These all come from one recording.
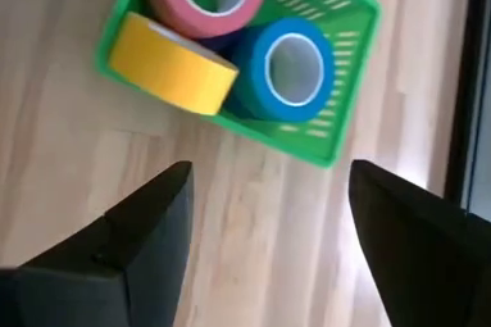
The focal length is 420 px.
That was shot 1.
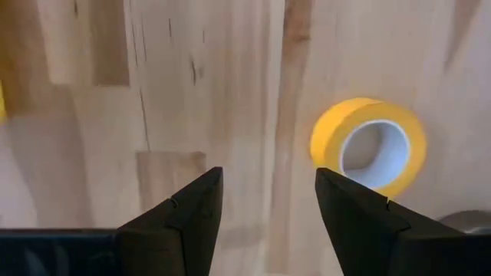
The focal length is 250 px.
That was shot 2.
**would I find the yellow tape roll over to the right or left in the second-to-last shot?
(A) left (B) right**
A

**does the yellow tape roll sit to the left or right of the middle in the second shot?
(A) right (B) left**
A

